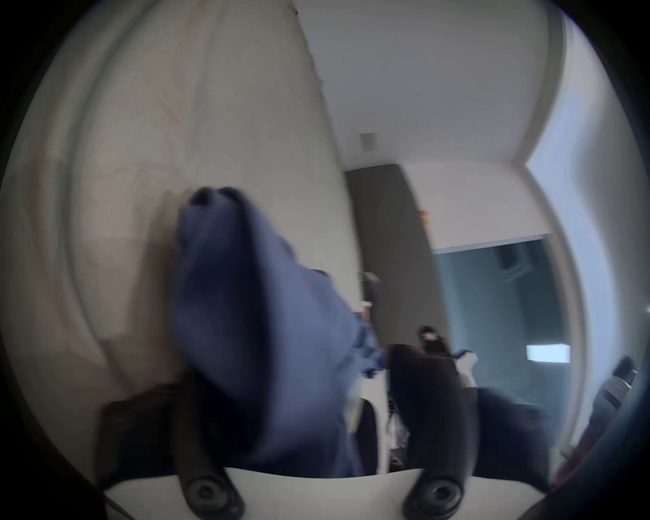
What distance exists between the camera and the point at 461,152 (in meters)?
1.276

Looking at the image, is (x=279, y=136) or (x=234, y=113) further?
(x=279, y=136)

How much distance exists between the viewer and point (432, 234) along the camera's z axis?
119.2 cm

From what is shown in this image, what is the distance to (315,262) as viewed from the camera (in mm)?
312

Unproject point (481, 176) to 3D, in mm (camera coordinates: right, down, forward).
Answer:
(1414, -768, 1256)

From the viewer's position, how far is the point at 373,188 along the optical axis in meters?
1.368

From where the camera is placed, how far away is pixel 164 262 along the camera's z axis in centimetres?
6.0

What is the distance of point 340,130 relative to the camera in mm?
1188

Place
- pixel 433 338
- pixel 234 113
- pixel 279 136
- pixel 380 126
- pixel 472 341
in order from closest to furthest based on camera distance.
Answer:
pixel 234 113 < pixel 279 136 < pixel 433 338 < pixel 380 126 < pixel 472 341

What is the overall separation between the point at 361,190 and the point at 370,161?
35.1 centimetres

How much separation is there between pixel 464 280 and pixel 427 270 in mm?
3630

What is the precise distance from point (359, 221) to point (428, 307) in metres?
0.712

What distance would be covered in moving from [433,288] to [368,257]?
44.1 centimetres

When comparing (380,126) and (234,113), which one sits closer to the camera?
(234,113)

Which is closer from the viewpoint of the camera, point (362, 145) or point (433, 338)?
point (433, 338)

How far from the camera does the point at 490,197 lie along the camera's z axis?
117.1cm

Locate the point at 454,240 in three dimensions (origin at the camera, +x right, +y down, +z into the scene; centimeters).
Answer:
(89.0, -14.1, 113.9)

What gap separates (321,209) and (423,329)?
0.352 meters

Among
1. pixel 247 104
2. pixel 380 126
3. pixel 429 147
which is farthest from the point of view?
pixel 429 147

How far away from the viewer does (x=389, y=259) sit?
1.137 meters

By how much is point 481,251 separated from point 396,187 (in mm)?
4153

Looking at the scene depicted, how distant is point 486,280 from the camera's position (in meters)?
3.469

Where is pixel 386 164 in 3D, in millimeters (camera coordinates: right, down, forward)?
(527, -829, 1474)
